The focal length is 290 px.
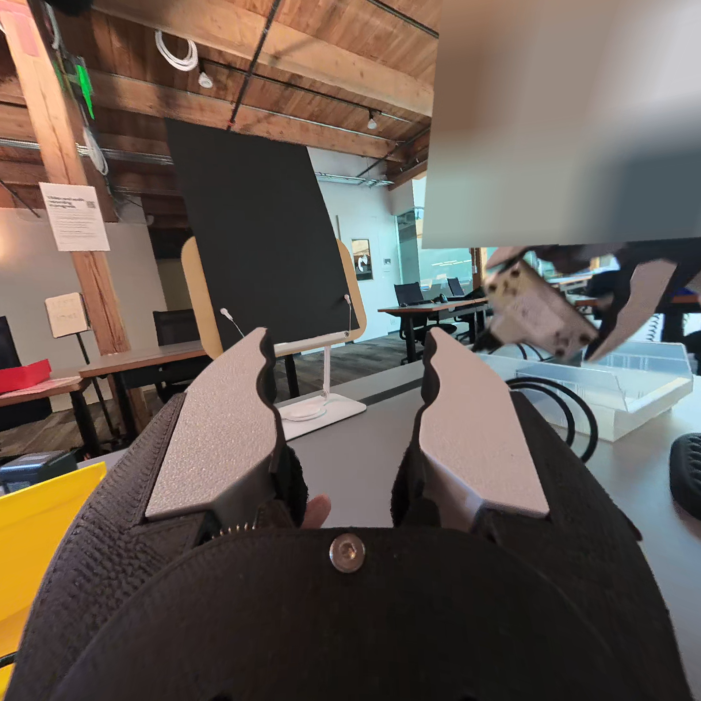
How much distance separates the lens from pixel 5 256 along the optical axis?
15.146 ft

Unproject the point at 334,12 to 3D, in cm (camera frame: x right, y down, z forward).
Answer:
(-14.5, -308.6, 268.3)

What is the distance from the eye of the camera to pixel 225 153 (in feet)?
1.865

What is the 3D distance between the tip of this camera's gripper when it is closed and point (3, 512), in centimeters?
34.4

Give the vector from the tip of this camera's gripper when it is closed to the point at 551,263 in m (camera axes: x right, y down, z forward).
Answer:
(0.198, -0.076, 0.146)

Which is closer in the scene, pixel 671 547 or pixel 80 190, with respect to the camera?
pixel 671 547

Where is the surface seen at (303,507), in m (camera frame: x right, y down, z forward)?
(-0.052, 0.177, 0.331)

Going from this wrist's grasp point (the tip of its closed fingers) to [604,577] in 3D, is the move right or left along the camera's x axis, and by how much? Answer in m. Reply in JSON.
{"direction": "right", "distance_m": 0.043}

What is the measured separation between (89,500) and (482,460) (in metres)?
0.086

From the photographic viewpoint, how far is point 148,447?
0.072 metres

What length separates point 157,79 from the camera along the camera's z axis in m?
3.182

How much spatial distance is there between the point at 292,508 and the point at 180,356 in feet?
4.871

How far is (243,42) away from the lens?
257.8 centimetres

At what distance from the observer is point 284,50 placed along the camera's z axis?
9.083 ft

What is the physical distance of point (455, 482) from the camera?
0.211ft

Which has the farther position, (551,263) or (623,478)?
(623,478)

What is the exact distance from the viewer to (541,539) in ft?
0.179

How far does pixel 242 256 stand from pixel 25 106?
4.684m

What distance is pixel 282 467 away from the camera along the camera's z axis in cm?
7.3

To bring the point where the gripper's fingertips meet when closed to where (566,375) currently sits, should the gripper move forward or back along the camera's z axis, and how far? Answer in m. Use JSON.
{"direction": "forward", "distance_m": 0.283}

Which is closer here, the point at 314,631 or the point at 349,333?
the point at 314,631

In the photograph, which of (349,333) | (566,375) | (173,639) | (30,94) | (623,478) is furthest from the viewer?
(30,94)

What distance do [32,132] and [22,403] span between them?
3.862 metres

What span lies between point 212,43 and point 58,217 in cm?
192.5

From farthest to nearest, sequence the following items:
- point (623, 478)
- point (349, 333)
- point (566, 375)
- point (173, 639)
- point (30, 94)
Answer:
point (30, 94) → point (349, 333) → point (566, 375) → point (623, 478) → point (173, 639)

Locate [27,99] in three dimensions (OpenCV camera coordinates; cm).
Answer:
(-206.6, -160.4, 187.9)

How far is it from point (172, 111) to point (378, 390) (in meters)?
4.396
